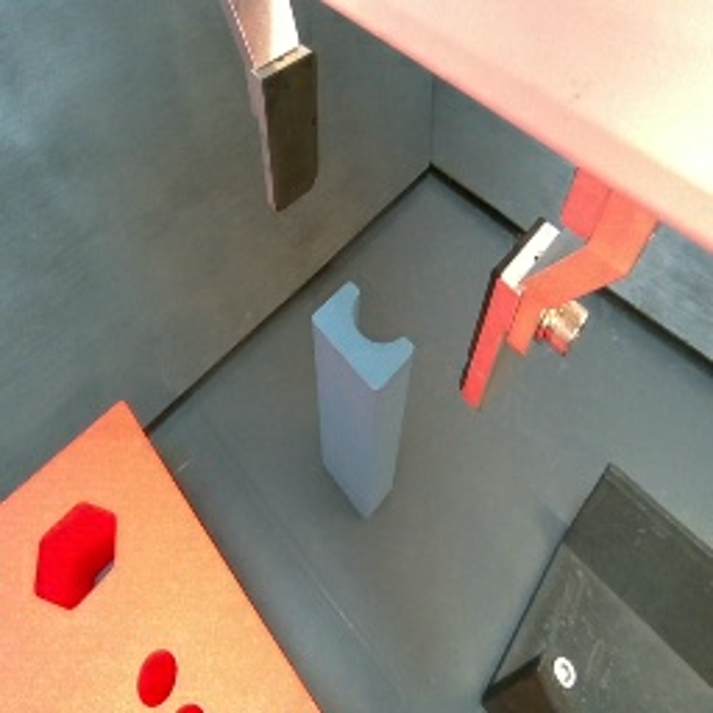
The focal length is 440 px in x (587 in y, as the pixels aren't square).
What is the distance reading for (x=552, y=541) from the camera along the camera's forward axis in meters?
0.239

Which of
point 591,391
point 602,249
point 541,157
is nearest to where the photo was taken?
point 602,249

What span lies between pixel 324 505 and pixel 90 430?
0.125m

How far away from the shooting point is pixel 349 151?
0.330 meters

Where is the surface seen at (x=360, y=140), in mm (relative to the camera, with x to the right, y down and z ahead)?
(9, -126, 335)

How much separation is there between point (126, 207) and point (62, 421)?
0.320 ft

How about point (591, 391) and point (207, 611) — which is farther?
point (591, 391)

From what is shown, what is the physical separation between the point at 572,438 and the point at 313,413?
161mm

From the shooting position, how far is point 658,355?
295mm

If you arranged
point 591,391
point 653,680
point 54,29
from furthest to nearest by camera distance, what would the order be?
point 591,391 > point 54,29 > point 653,680

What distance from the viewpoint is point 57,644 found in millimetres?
171

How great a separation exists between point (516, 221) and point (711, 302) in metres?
0.131

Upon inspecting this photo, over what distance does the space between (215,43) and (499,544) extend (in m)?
0.285

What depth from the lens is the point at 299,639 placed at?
217 millimetres

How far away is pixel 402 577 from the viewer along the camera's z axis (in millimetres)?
231

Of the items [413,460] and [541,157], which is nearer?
[413,460]

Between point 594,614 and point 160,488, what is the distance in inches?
8.52

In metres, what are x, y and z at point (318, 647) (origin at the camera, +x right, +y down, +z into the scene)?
(-0.015, 0.108, 0.216)

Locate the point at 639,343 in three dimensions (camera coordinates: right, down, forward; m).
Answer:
(0.201, -0.008, 0.299)

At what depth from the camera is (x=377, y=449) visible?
7.81 inches

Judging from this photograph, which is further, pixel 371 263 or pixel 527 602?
pixel 371 263

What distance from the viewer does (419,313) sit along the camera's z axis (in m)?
0.313

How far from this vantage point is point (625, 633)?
21.2cm
